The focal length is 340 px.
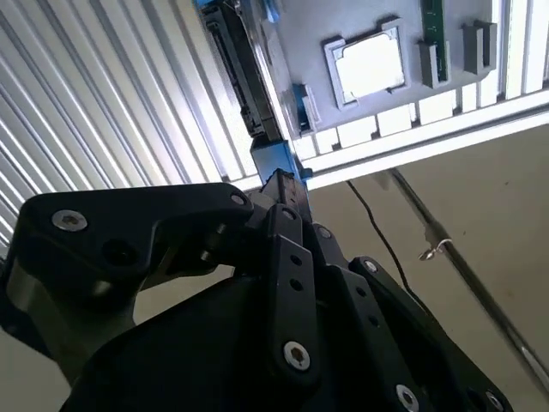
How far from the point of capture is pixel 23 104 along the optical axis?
33.0 cm

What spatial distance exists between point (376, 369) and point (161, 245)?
60 mm

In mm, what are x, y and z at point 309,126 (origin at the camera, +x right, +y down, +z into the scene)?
(33, -69, 304)

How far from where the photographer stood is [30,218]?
6.8 centimetres

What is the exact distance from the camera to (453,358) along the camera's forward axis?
86 millimetres

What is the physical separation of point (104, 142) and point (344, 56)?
254 millimetres

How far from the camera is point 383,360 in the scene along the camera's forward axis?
72 mm

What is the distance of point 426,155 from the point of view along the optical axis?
35.7 centimetres

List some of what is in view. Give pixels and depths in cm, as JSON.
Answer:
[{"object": "disk", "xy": [244, 82], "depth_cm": 16.2}]

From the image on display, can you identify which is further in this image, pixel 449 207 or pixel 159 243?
pixel 449 207

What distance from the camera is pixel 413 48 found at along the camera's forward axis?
29.0 cm

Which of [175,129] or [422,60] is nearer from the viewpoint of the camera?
[422,60]

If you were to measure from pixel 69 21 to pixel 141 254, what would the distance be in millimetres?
314

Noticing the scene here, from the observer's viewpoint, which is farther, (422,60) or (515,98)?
(515,98)

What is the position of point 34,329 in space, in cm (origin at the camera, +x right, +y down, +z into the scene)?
(-5.3, 2.8, 7.5)

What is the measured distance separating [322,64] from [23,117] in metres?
0.30

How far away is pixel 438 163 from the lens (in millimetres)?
1275

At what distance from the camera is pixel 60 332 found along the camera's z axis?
66 mm
